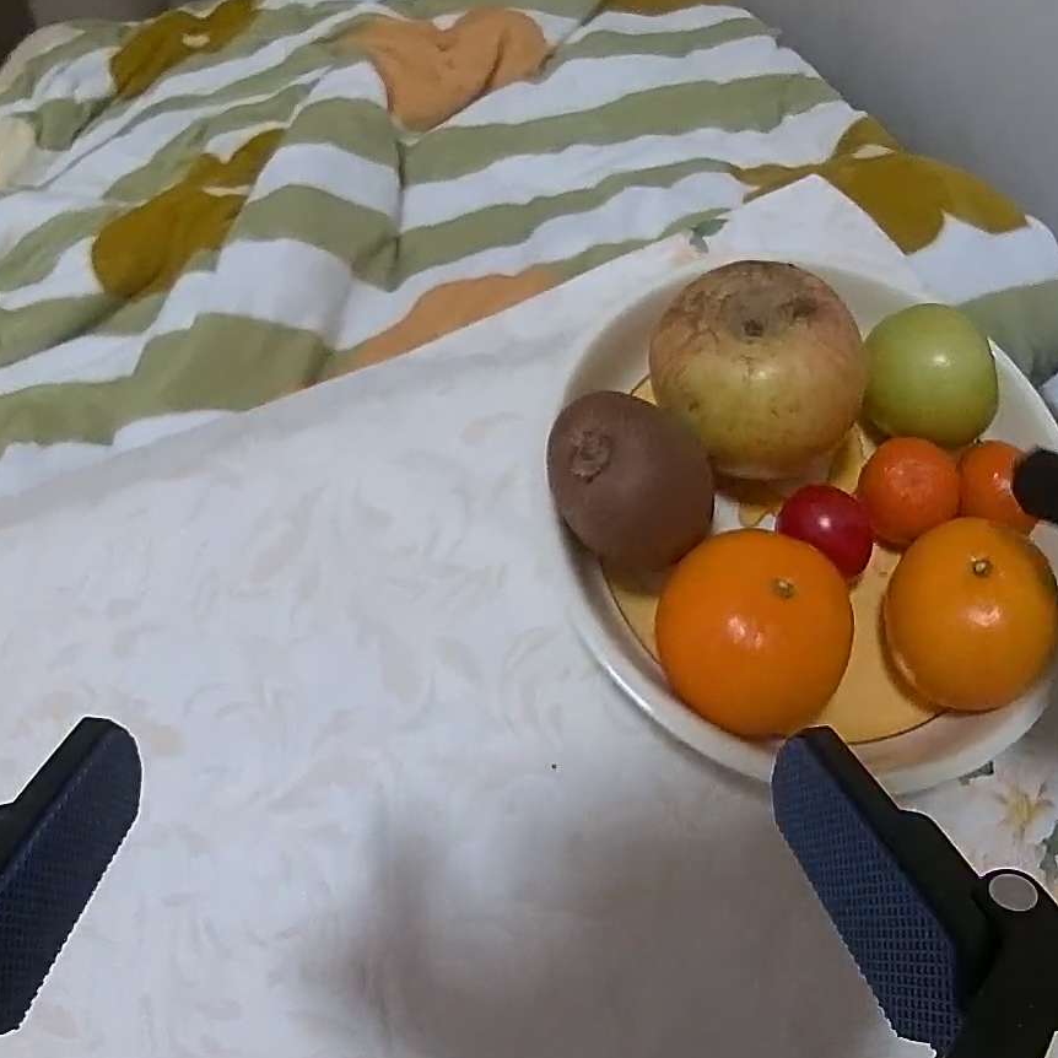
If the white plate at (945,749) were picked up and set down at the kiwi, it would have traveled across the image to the left.
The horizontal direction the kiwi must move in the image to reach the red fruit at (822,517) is right.
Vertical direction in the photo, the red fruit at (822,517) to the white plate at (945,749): down.
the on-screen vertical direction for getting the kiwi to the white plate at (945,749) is down
